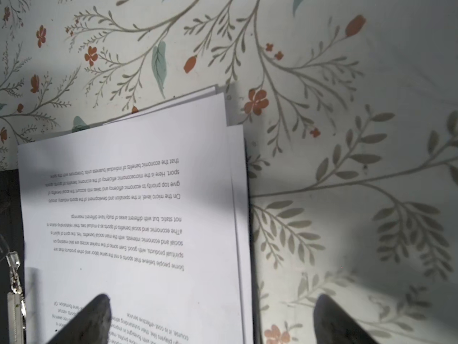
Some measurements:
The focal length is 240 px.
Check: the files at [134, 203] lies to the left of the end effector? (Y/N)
Y.
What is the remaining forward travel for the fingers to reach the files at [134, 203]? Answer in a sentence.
Along the gripper's pointing direction, the files at [134, 203] lies ahead of the fingertips by 3.0 in.
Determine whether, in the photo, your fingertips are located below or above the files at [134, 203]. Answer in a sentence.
In the photo, the fingertips are below the files at [134, 203].
